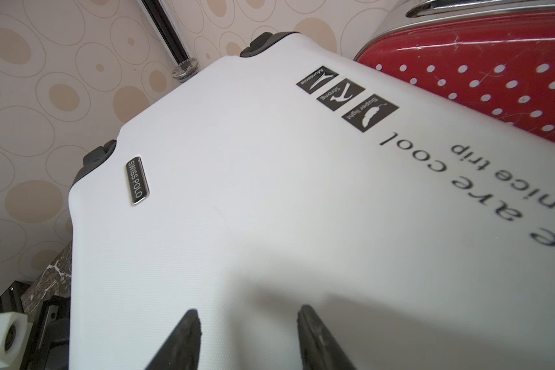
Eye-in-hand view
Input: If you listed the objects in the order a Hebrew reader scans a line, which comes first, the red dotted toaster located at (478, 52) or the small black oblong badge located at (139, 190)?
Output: The red dotted toaster
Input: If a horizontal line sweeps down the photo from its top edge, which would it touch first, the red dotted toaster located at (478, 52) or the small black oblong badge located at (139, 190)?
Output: The red dotted toaster
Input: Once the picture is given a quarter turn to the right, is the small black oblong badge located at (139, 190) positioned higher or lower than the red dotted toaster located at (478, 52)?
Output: Higher
